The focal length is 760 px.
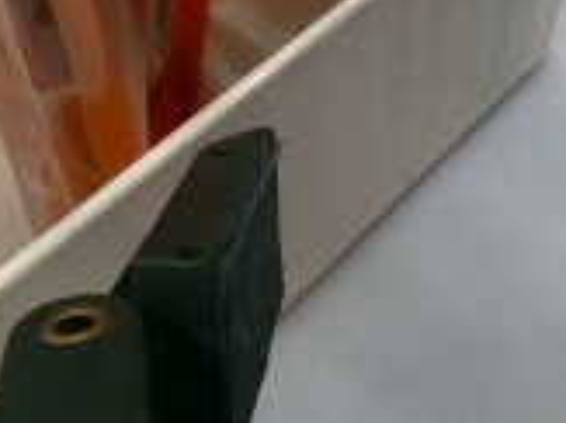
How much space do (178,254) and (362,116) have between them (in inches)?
3.87

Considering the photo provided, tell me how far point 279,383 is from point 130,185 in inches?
3.54

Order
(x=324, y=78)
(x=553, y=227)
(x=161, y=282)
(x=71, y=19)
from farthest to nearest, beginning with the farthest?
(x=553, y=227), (x=324, y=78), (x=71, y=19), (x=161, y=282)

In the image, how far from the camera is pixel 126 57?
129 mm

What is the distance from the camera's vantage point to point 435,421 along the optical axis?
0.600 ft

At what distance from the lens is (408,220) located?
8.50 inches

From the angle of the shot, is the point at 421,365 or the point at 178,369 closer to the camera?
the point at 178,369

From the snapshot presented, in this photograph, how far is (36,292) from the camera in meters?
0.120

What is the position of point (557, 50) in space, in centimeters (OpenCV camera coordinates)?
(9.4, -5.5, 24.6)

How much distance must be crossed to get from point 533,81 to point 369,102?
0.333 feet

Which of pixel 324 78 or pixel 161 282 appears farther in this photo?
pixel 324 78

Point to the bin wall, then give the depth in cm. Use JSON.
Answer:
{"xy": [408, 64], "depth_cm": 16.6}

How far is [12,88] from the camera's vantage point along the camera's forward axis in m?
0.123

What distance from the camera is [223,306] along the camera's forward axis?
2.86 inches

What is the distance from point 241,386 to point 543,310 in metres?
0.136

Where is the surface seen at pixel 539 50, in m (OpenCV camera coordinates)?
(0.082, -0.051, 0.230)

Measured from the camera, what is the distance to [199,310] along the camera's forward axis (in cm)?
7.2

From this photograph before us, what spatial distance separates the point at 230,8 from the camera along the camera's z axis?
0.890ft
